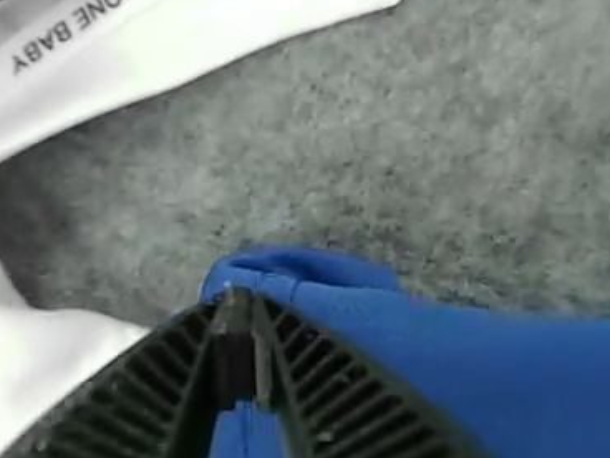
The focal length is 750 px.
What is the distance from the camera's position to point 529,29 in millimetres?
142

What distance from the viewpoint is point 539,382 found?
0.125m

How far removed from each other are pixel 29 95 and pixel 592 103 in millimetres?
104

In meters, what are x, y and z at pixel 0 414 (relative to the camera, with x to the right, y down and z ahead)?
(-0.053, 0.032, 0.134)

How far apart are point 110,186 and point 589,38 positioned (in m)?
0.095

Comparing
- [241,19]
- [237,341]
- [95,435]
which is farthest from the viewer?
[241,19]

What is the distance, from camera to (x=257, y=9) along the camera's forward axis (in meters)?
0.138

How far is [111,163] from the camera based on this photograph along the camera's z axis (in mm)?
144

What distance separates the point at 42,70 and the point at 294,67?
46mm

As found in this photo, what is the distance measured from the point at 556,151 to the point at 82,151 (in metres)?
0.091

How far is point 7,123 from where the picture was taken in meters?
0.128

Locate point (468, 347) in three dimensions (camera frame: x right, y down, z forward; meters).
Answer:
(0.027, 0.019, 0.126)

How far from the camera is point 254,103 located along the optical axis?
143 millimetres

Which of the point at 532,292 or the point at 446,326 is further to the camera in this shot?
the point at 532,292

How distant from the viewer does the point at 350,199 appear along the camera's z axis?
14.7cm

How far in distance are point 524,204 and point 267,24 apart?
0.198ft

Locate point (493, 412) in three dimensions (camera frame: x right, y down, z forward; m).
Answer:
(0.031, 0.030, 0.126)

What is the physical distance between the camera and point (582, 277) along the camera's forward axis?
151 mm

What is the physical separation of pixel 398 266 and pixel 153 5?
6.8 cm

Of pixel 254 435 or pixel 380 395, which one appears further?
pixel 254 435

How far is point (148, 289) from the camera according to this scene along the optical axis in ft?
0.486

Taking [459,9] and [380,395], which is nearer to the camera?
[380,395]

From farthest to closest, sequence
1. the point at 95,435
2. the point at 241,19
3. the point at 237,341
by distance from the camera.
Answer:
the point at 241,19 → the point at 237,341 → the point at 95,435
